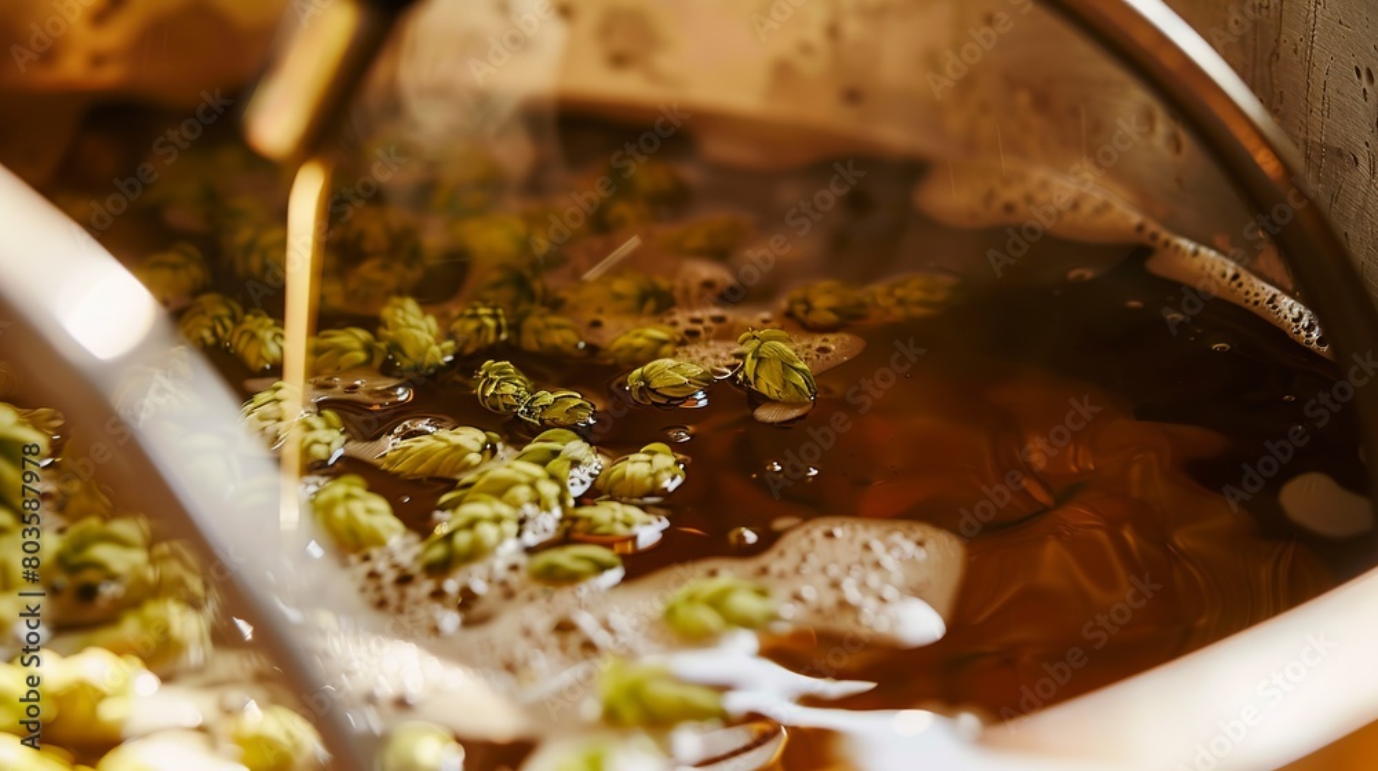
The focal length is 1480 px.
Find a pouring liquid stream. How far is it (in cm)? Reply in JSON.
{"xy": [302, 310], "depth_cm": 46.1}
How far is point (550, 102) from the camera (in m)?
0.55
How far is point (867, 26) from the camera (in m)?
0.54
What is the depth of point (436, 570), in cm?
36.6
